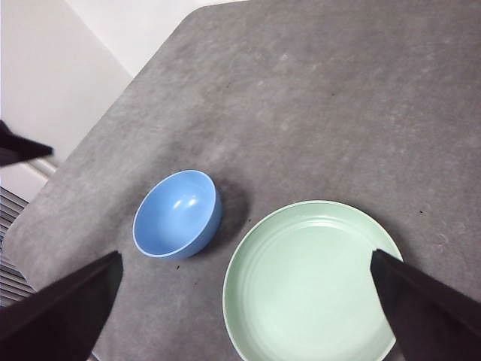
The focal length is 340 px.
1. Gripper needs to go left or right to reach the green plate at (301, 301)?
For the green plate at (301, 301), it's right.
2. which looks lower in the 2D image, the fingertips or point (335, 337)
Point (335, 337) is lower in the 2D image.
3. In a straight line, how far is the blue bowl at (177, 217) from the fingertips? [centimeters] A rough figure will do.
approx 42 centimeters
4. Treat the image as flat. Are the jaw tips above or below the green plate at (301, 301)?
The jaw tips appear above the green plate at (301, 301) in the image.
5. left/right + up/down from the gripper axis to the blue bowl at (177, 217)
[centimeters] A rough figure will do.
Shift 11 centimeters to the left and 17 centimeters down.
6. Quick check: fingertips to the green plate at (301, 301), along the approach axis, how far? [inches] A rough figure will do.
Approx. 8 inches.
